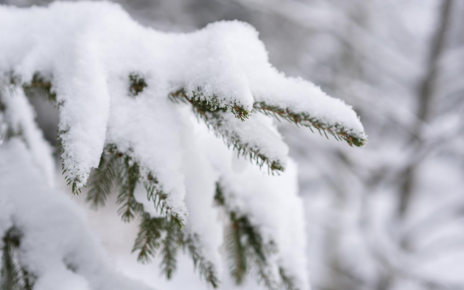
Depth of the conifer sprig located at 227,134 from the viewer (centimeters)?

28.7

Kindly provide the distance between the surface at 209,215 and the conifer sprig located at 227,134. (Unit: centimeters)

9.5

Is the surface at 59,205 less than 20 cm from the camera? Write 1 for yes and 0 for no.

0

